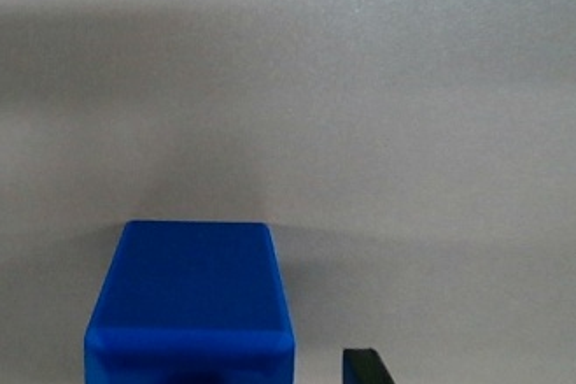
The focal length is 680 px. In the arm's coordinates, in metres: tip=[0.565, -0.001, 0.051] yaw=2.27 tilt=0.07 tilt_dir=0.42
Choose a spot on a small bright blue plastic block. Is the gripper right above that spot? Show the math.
Small bright blue plastic block: at (189, 332)
Where the gripper would land: (161, 350)
Offset right in the picture ≈ 0.007 m
Offset up in the picture ≈ 0.008 m
Picture right, in the arm's axes = (cos(yaw), sin(yaw)) = (cos(2.27), sin(2.27)) = (-0.644, 0.765)
Picture up, in the arm's axes = (-sin(yaw), cos(yaw)) = (-0.765, -0.644)
Move = offset right × picture right + offset up × picture up = 0.007 × (-0.644, 0.765) + 0.008 × (-0.765, -0.644) = (-0.011, 0.000) m
Goal = tip + move = (0.565, -0.001) + (-0.011, 0.000) = (0.554, -0.001) m
Length of the move = √((-0.011)² + 0.000²) = 0.011 m
Lined up (within 0.02 m)? 0.011 < 0.02, so yes
